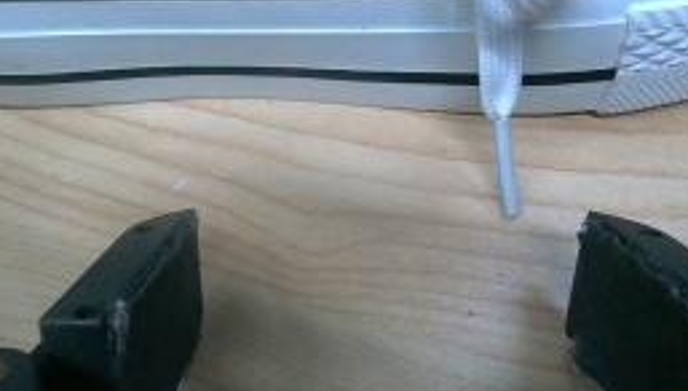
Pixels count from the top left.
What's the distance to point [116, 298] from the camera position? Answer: About 6.6 centimetres.
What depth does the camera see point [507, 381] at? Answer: Around 10.3 centimetres.
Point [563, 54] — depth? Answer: Depth: 11.4 centimetres.
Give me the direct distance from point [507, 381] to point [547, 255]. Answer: Approximately 2.7 centimetres.
